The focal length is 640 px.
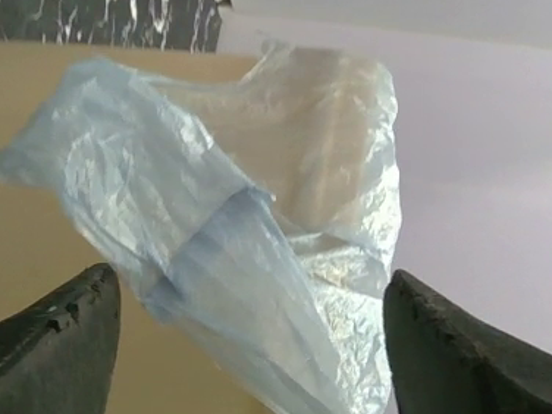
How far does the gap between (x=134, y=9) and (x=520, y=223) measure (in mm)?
585

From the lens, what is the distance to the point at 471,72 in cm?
94.5

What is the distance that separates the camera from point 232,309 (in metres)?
0.155

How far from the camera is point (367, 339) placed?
207 mm

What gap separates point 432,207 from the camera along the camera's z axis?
0.907m

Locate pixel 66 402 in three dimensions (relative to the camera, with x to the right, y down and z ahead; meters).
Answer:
(-0.035, 0.033, 0.105)

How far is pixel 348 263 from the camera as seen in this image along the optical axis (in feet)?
0.664

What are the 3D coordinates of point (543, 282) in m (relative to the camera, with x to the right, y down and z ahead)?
(0.358, 0.101, 0.857)

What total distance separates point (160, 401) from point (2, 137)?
11.5cm

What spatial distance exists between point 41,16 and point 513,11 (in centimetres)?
65.1

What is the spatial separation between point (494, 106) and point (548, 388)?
91.3 centimetres

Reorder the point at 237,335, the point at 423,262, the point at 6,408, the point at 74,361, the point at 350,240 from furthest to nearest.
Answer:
the point at 423,262
the point at 350,240
the point at 237,335
the point at 74,361
the point at 6,408

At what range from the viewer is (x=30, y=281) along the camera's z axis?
0.217m

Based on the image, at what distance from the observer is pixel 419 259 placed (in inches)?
35.08

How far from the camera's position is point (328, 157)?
0.213 m

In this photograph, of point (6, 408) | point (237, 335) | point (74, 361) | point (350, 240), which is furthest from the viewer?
point (350, 240)

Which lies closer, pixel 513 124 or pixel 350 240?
pixel 350 240

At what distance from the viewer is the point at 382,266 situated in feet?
0.711

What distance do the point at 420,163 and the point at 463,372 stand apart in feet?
2.811

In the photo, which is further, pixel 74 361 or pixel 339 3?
pixel 339 3

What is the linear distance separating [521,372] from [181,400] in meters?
0.135

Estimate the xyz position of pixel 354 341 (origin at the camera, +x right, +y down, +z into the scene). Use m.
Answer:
(0.025, 0.043, 0.203)

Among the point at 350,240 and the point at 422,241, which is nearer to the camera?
the point at 350,240
